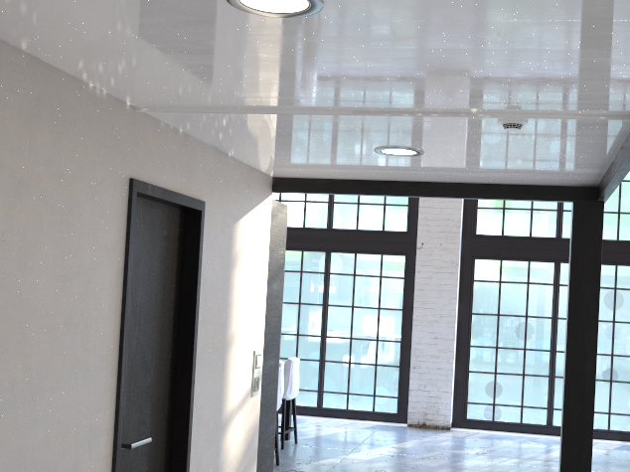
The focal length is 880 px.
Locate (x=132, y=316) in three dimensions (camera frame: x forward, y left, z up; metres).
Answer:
(3.53, 0.72, -0.32)

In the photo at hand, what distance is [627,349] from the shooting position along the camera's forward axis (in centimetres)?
1085

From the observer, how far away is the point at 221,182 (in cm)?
428

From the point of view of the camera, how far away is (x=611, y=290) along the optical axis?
10.9 m

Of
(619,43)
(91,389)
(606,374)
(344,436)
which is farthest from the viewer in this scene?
(606,374)

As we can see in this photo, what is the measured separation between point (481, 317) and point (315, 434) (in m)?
2.75

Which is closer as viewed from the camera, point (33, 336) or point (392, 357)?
point (33, 336)

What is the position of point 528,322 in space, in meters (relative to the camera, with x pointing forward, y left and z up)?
(11.16, -2.74, -1.11)

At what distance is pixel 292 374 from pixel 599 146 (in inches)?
241

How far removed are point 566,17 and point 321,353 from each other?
9962mm

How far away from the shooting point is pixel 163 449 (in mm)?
3864

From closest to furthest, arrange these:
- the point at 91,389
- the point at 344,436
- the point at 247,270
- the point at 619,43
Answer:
the point at 619,43, the point at 91,389, the point at 247,270, the point at 344,436

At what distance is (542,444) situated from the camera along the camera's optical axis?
10144mm

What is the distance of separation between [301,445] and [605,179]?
5.97 meters

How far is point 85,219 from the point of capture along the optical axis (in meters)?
3.02

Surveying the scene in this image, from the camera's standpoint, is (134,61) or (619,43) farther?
(134,61)

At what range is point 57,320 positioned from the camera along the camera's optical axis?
2.86 meters

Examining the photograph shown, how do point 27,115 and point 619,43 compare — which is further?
point 27,115

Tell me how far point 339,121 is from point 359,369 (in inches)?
337

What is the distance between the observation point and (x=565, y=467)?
14.7 feet

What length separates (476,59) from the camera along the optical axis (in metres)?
2.39

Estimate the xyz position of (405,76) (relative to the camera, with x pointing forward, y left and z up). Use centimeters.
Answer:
(262, -27, 47)

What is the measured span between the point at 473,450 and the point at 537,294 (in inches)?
100
